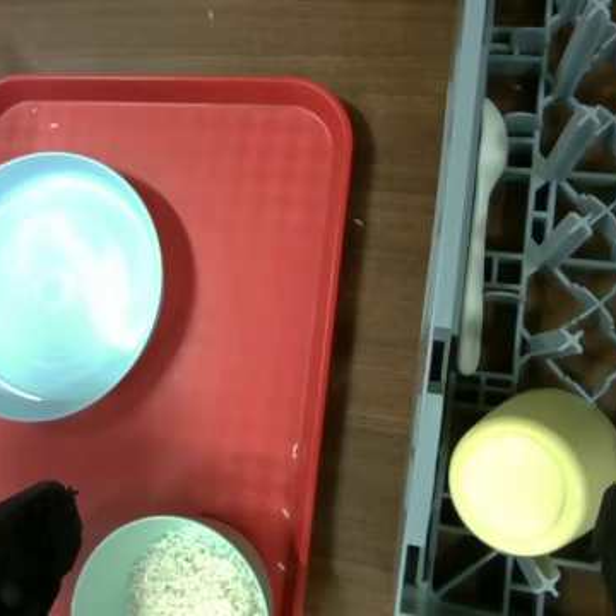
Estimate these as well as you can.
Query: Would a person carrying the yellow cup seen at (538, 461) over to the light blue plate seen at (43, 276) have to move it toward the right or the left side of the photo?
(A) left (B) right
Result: (A)
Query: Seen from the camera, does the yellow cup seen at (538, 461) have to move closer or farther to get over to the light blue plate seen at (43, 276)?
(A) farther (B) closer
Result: (A)
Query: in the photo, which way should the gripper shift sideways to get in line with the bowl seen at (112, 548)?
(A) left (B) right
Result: (A)
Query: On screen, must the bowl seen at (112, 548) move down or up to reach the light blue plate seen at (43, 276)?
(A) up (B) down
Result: (A)
